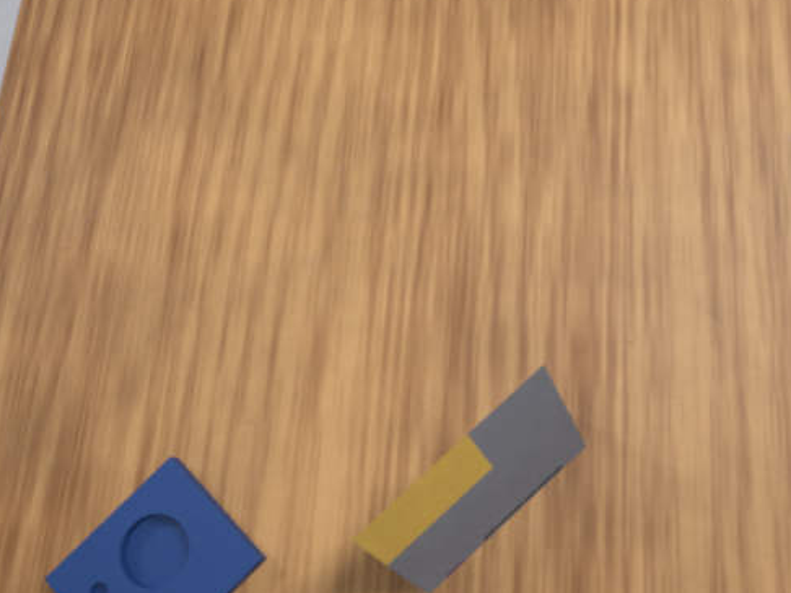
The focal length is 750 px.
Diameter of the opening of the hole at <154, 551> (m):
0.030 meters
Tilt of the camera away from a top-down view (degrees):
19°
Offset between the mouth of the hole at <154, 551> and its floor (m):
0.006 meters
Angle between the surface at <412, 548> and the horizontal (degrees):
64°
